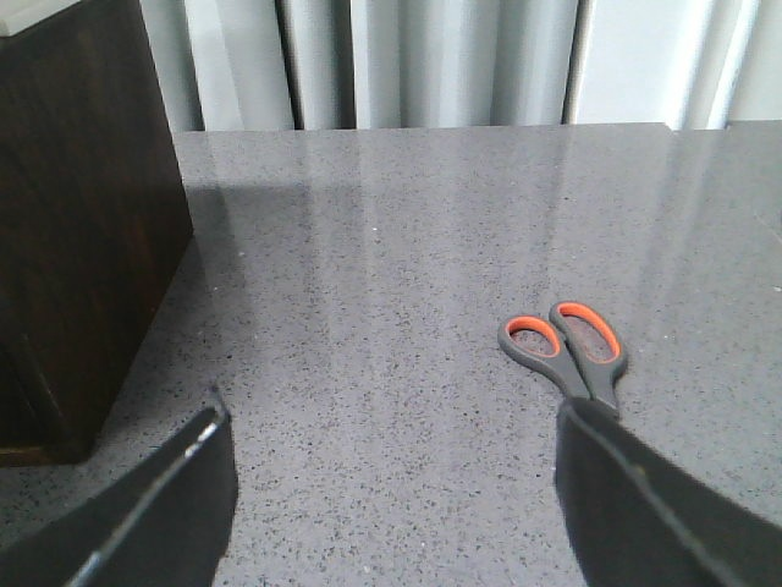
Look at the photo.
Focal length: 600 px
Q: Would you need to slide right to line up with the scissors? (yes/no)
A: Yes.
Q: How far past the fingertips, in the pointing direction, is the scissors?
A: 22.7 cm.
